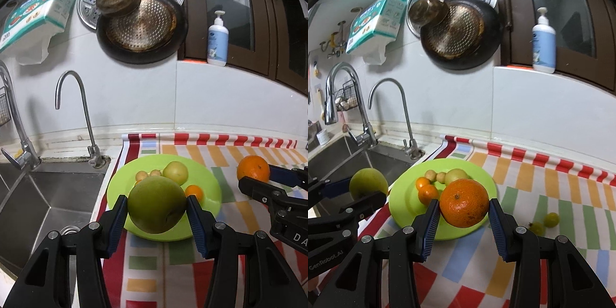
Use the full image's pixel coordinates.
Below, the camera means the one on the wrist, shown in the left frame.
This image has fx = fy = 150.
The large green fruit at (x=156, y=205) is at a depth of 10 cm.
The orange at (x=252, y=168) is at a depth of 12 cm.
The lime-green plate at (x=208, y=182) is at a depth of 28 cm.
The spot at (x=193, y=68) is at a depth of 34 cm.
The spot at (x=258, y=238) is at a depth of 5 cm.
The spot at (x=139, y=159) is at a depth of 35 cm.
